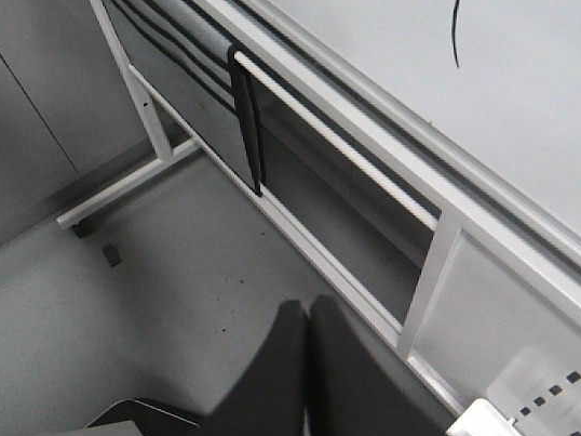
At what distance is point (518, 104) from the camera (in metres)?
0.289

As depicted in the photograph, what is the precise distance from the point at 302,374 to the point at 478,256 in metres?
0.369

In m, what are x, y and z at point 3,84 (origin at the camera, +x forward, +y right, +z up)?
(0.989, -0.524, 0.244)

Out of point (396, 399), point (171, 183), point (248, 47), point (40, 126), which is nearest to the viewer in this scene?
point (396, 399)

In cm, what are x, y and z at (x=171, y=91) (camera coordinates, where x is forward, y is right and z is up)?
(85.9, -19.3, 20.5)

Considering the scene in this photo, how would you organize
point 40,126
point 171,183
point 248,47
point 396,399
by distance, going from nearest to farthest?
1. point 396,399
2. point 248,47
3. point 40,126
4. point 171,183

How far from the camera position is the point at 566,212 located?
30.9cm

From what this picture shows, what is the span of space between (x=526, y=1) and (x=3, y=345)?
1.274m

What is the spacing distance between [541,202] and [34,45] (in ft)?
3.078

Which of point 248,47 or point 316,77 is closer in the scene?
point 316,77

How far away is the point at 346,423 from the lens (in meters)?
0.070

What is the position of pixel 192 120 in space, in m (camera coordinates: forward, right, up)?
(0.864, -0.159, 0.159)

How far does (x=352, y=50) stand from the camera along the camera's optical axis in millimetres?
386

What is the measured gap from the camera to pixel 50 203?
130.2cm

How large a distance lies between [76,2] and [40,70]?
0.155 metres

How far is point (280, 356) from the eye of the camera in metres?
0.088

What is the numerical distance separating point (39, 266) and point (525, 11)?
1294 mm

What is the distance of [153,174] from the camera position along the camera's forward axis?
4.442 ft

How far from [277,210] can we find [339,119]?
354 mm

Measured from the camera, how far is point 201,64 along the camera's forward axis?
2.165 ft

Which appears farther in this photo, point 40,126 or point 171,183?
point 171,183

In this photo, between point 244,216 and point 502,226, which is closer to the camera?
point 502,226

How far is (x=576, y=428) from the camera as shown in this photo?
47.1 centimetres
